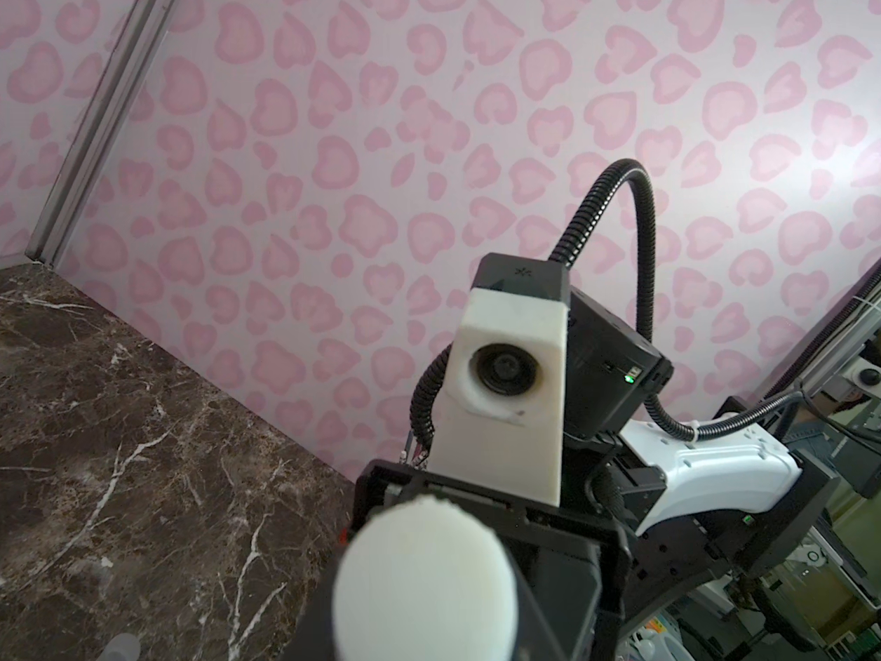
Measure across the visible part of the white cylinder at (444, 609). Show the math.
Actual size ≈ 2.4 cm
Endpoints: (332, 609), (517, 609)
Size in pixels = 517 − 332 = 185 px
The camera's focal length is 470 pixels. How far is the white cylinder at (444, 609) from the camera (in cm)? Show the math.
Depth = focal length × actual size ÷ size in pixels = 470 × 2.4 ÷ 185 = 6.1 cm
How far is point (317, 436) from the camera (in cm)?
79.4
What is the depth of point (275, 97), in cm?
66.1
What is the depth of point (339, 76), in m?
0.65
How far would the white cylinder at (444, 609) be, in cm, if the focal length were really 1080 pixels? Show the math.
Depth = focal length × actual size ÷ size in pixels = 1080 × 2.4 ÷ 185 = 14.0 cm
